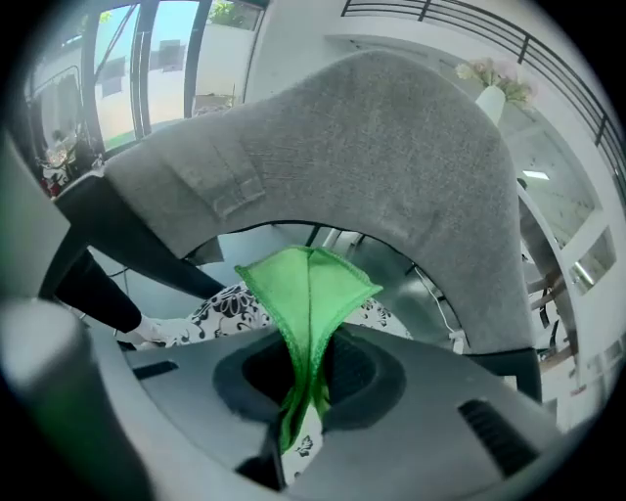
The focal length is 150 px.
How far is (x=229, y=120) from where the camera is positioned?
0.395 feet

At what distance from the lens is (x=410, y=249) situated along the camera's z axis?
0.728ft

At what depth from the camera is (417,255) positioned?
0.221 m

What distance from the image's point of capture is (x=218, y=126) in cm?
12.0
